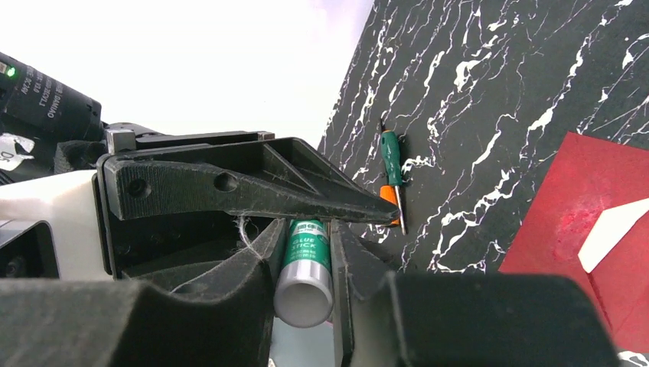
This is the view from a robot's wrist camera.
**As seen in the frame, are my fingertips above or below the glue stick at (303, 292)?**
above

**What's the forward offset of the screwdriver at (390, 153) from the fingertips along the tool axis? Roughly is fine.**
approx. 283 millimetres

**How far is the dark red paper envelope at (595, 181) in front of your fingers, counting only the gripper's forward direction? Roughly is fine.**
approx. 114 millimetres

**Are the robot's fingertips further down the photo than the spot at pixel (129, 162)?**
yes

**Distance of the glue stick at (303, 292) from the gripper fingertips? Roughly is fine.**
approx. 45 millimetres

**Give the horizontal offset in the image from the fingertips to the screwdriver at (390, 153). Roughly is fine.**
112 millimetres to the right

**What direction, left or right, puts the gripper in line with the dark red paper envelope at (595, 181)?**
right

